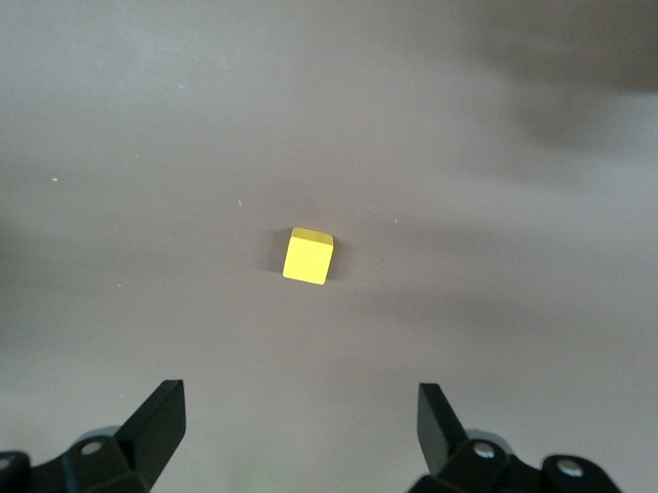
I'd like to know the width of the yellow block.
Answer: Close to 5.3cm.
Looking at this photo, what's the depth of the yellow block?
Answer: Estimated at 45.7cm.
